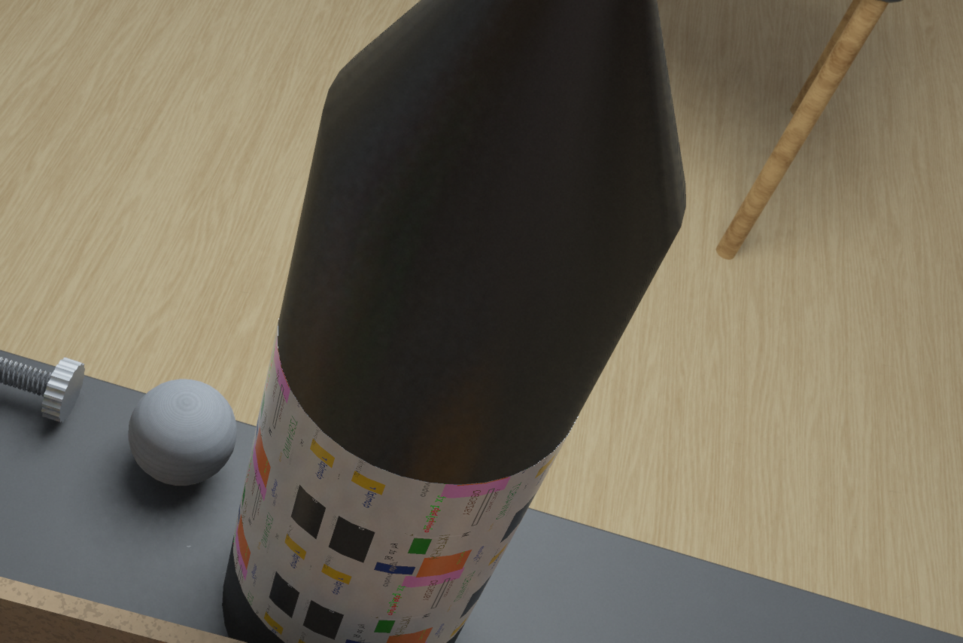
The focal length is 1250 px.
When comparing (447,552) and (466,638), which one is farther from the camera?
(466,638)

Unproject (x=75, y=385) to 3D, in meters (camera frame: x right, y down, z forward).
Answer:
(-0.155, 0.024, 0.478)

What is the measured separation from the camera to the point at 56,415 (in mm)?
469

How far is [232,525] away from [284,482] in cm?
13.1

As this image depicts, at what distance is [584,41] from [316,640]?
0.751 ft

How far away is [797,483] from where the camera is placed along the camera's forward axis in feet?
4.87

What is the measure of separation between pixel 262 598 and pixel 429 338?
15.9 centimetres

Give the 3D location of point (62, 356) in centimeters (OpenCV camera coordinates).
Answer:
(-44.9, 3.7, 133.6)

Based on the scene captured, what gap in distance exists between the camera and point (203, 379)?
1.36 m

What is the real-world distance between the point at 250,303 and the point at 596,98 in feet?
4.04

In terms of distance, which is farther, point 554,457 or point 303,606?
point 303,606

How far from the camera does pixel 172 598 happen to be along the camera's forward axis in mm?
448

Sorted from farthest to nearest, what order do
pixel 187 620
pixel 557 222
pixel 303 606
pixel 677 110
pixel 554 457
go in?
1. pixel 677 110
2. pixel 187 620
3. pixel 303 606
4. pixel 554 457
5. pixel 557 222

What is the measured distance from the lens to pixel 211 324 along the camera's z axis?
1413 millimetres

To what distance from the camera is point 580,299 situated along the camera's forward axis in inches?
10.66

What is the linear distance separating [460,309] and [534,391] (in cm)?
3.7

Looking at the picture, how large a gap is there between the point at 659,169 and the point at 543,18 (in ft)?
0.15

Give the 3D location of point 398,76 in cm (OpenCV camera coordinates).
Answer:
(-1.8, -5.2, 26.3)

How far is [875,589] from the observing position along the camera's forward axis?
1.42 m

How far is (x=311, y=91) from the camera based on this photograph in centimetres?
170.3

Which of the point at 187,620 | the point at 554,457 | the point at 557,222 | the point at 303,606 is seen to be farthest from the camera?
the point at 187,620

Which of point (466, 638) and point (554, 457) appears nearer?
point (554, 457)

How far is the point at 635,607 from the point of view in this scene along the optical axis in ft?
1.62
